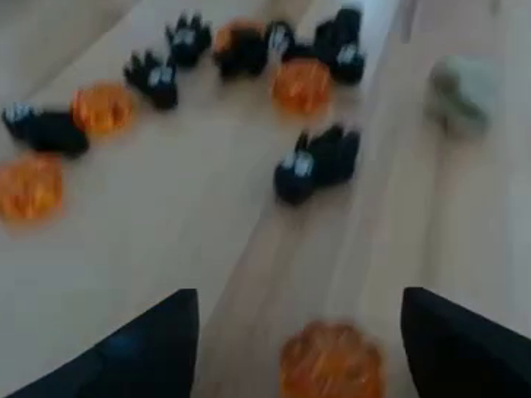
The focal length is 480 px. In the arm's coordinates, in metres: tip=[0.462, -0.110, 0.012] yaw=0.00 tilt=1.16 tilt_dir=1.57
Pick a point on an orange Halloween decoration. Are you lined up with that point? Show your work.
Orange Halloween decoration: at (330, 362)
Going straight down, the gripper lands at: (295, 339)
Gap right in the picture ≈ 0.008 m
Gap up in the picture ≈ -0.007 m
Picture right, in the arm's axes = (cos(yaw), sin(yaw)) = (cos(0.00), sin(0.00)) = (1.000, 0.000)
Picture up, in the arm's axes = (-sin(yaw), cos(yaw)) = (0.000, 1.000)
Move = gap right · picture right + gap up · picture up = 0.008 · (1.000, 0.000) + (-0.007) · (0.000, 1.000) = (0.008, -0.007) m
Goal = tip + move = (0.462, -0.110) + (0.008, -0.007) = (0.470, -0.117) m
Distance to move = √(0.008² + (-0.007)²) = 0.011 m
Lined up (within 0.02 m)? 0.011 < 0.02, so yes
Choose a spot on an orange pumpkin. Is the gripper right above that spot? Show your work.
Orange pumpkin: at (104, 102)
Going straight down, the gripper lands at: (295, 339)
Gap right in the picture ≈ -0.068 m
Gap up in the picture ≈ 0.099 m
Picture right, in the arm's axes = (cos(yaw), sin(yaw)) = (cos(0.00), sin(0.00)) = (1.000, 0.000)
Picture up, in the arm's axes = (-sin(yaw), cos(yaw)) = (0.000, 1.000)
Move = gap right · picture right + gap up · picture up = -0.068 · (1.000, 0.000) + 0.099 · (0.000, 1.000) = (-0.068, 0.099) m
Goal = tip + move = (0.462, -0.110) + (-0.068, 0.099) = (0.394, -0.011) m
Distance to move = √((-0.068)² + 0.099²) = 0.120 m
Lined up (within 0.02 m)? 0.120 ≥ 0.02, so no
